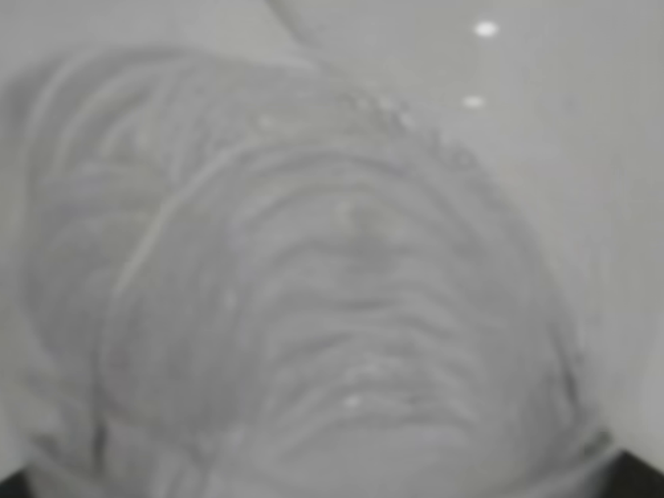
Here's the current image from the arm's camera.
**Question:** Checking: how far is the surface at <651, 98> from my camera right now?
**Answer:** 35.1 cm.

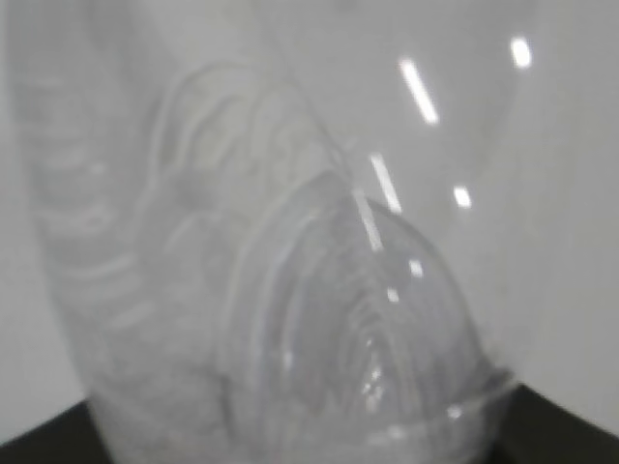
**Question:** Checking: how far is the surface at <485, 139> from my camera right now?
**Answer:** 34.5 cm.

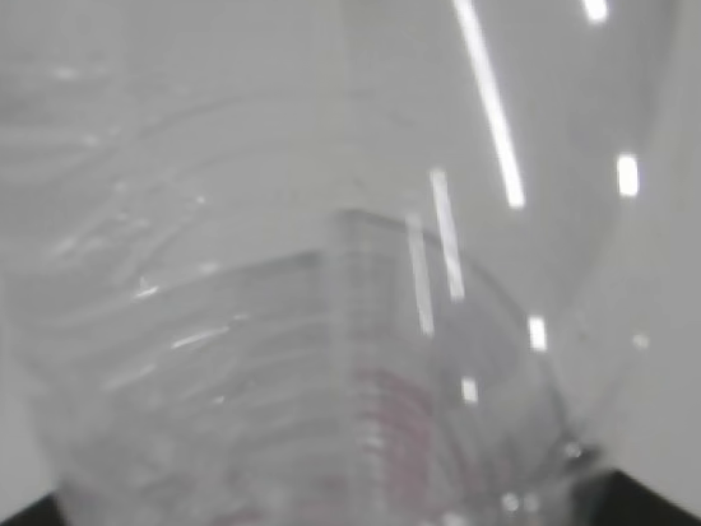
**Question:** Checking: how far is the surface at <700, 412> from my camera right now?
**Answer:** 36.7 cm.

